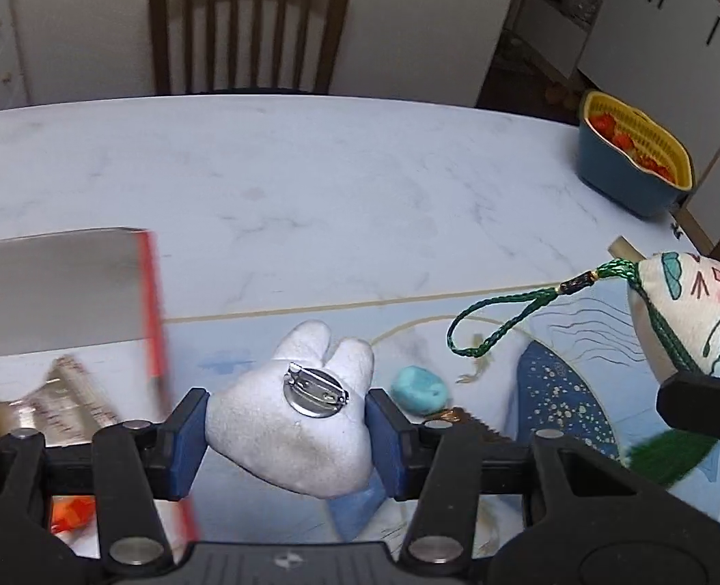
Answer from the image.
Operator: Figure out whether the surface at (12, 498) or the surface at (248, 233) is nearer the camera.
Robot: surface at (12, 498)
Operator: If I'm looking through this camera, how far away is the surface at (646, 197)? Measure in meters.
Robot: 0.546
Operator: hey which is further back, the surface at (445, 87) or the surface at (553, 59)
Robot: surface at (553, 59)
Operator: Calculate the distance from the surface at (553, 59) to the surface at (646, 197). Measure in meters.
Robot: 2.492
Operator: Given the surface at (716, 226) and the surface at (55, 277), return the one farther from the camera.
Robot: surface at (716, 226)
